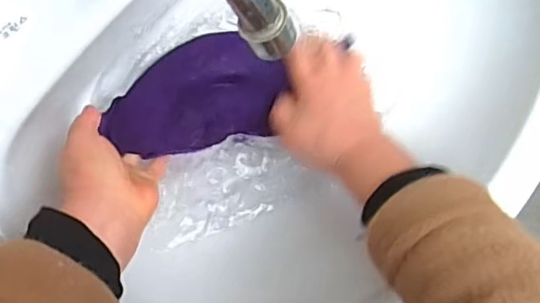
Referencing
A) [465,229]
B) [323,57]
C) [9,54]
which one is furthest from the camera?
[323,57]

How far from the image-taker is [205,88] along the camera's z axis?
1.672 ft

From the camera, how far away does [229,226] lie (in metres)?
0.530

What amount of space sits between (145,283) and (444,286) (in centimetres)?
28.1

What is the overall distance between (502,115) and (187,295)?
317 millimetres

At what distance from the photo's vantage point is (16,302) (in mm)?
328

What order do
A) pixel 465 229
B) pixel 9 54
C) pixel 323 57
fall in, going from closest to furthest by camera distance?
pixel 465 229
pixel 9 54
pixel 323 57

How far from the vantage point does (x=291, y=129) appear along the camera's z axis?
470mm

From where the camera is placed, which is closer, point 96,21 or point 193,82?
point 96,21

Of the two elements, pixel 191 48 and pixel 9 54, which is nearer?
pixel 9 54

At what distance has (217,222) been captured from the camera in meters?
0.530

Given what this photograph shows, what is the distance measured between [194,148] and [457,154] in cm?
23.5

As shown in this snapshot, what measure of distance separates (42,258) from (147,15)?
26.0cm

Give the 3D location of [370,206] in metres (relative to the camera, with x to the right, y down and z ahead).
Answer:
(0.072, 0.039, 0.405)

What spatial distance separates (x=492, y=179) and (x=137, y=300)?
319mm

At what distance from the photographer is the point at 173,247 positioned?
51.9 centimetres

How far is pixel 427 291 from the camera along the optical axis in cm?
33.9

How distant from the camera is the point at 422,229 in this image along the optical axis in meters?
0.355

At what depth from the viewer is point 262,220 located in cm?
52.9

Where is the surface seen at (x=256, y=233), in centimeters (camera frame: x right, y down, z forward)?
(-1.2, 7.7, 52.8)

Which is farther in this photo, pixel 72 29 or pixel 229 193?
pixel 229 193

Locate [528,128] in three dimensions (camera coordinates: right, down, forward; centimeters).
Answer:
(20.8, -1.8, 45.4)

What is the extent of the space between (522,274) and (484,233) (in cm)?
3.7
